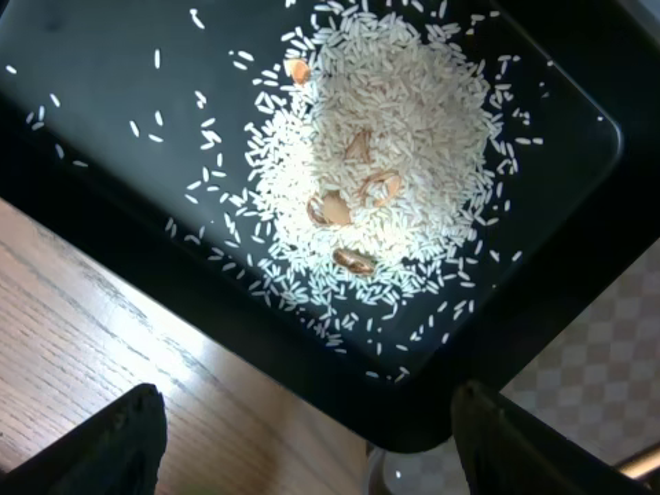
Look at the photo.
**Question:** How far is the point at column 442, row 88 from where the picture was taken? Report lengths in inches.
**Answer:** Roughly 7.6 inches.

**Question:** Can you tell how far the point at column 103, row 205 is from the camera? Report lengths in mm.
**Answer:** The point at column 103, row 205 sits about 196 millimetres away.

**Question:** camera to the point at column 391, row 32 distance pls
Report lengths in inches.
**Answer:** I'd estimate 7.3 inches.

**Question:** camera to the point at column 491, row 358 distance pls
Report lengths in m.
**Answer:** Approximately 0.213 metres.

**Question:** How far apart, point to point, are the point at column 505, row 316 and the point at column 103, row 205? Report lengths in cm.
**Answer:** Around 19.5 centimetres.

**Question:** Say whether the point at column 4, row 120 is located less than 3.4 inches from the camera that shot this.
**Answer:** no

